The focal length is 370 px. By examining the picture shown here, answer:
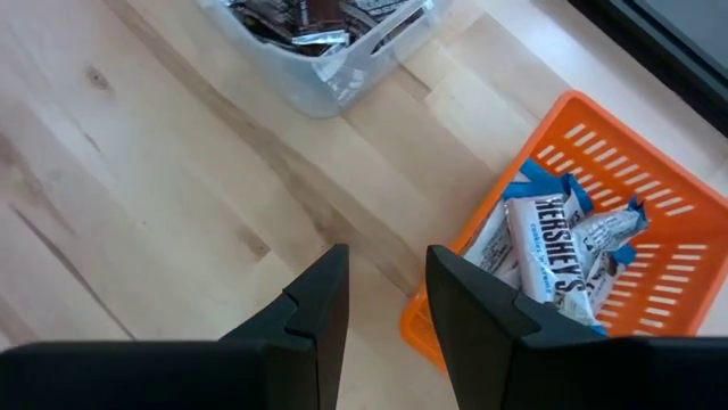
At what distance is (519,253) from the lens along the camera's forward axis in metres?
0.197

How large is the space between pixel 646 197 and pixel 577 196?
34 millimetres

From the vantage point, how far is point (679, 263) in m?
0.196

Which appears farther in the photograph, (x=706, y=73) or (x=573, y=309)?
(x=706, y=73)

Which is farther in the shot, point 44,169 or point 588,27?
point 588,27

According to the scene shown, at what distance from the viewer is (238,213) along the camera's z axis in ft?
0.720

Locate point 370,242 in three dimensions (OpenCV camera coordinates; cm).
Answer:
(0.5, 2.4, 22.2)

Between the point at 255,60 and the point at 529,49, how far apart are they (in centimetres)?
18.7

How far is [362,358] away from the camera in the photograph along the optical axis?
209 mm

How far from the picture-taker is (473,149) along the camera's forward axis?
0.239 meters

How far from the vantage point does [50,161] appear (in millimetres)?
217

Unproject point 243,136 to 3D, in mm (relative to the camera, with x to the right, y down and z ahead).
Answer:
(-73, -41, 229)

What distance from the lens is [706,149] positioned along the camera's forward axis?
25.2 cm

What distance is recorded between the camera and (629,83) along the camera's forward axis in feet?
0.847

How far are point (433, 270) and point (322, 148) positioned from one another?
0.149 m

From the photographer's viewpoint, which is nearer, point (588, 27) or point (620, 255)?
point (620, 255)

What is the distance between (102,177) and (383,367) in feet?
0.650

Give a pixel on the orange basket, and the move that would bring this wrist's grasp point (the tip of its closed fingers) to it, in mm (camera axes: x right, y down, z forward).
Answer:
[614, 229], offset (127, -4, 90)
